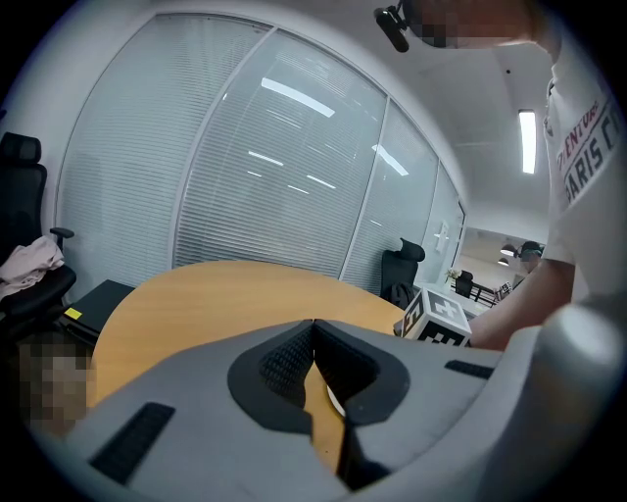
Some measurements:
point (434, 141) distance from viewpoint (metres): 1.298
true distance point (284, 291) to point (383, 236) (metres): 0.983
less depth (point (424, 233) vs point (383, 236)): point (383, 236)
